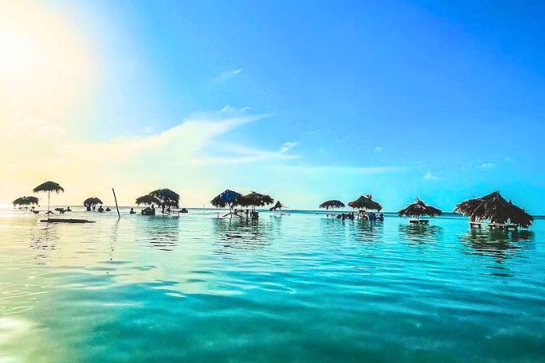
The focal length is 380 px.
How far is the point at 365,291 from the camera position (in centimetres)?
1130

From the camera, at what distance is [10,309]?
24.2 feet

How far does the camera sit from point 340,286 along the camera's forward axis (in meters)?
11.8

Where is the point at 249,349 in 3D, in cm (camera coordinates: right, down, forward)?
(-44, 270, 626)

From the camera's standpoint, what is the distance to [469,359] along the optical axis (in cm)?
666

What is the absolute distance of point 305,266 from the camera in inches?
602

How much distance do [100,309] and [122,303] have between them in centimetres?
65

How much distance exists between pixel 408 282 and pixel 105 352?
32.5 feet

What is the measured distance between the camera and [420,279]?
1367 cm

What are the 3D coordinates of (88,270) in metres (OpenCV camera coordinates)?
(-6.41, 3.14, 12.32)

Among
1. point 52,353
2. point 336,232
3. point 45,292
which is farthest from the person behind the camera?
point 336,232

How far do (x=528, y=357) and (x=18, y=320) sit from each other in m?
8.86

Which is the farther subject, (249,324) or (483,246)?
(483,246)

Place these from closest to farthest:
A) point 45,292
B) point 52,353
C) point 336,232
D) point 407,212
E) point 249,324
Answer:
point 52,353
point 249,324
point 45,292
point 336,232
point 407,212

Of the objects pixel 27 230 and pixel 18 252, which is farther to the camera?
pixel 27 230

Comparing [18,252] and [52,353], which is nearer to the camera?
[52,353]

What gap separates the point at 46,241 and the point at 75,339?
1841cm

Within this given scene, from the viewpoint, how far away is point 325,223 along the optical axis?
6219cm

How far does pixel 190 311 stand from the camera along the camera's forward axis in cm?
813

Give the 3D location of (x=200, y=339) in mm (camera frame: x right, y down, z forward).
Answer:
(-1291, 2724, 6549)

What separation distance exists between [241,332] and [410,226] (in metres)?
51.5

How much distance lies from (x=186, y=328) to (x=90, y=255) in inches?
435

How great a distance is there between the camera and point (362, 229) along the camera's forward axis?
4360cm
